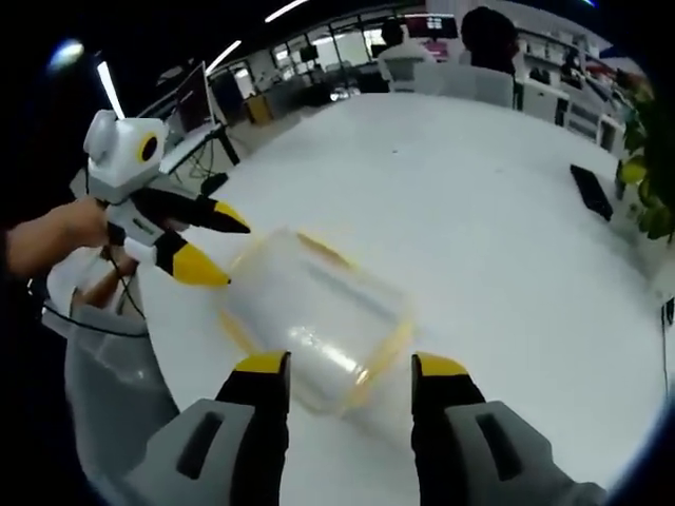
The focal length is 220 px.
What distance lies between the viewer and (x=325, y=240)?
30.4cm

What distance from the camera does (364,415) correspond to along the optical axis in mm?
162

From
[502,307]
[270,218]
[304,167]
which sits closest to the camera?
[502,307]

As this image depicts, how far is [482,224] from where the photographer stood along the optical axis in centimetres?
25.9

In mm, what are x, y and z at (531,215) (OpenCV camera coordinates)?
(275, -61, 246)

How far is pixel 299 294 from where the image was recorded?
259mm

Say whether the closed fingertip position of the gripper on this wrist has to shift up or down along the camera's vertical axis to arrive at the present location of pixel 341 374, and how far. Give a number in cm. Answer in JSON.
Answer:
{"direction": "down", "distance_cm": 5.7}

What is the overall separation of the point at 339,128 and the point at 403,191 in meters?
0.401

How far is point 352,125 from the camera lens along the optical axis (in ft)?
1.902

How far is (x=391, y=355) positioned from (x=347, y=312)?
6.6cm

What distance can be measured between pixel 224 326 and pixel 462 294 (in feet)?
0.956

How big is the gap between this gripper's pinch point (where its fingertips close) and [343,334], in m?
0.094

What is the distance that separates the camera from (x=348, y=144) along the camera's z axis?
1.609ft

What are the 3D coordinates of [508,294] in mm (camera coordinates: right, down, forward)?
(176, 42, 194)

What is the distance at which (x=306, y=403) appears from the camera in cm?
17.9

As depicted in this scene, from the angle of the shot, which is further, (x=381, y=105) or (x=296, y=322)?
(x=381, y=105)

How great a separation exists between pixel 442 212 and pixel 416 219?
0.041 meters

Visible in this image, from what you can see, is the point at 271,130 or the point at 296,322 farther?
the point at 271,130

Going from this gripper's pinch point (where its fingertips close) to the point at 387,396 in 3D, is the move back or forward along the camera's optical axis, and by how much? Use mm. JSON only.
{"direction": "forward", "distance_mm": 42}

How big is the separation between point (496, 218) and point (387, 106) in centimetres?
63.8

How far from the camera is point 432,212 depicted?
29.2cm

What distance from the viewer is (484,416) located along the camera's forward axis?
46 mm

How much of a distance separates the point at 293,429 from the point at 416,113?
78.8 cm

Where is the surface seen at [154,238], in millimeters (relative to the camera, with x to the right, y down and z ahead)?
(-153, -14, 129)

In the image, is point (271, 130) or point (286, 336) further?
point (271, 130)

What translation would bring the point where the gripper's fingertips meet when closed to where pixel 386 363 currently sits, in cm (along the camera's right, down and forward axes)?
(2.6, 4.4, 6.2)

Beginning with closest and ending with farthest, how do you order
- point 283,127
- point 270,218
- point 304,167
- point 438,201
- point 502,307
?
point 502,307
point 438,201
point 270,218
point 304,167
point 283,127
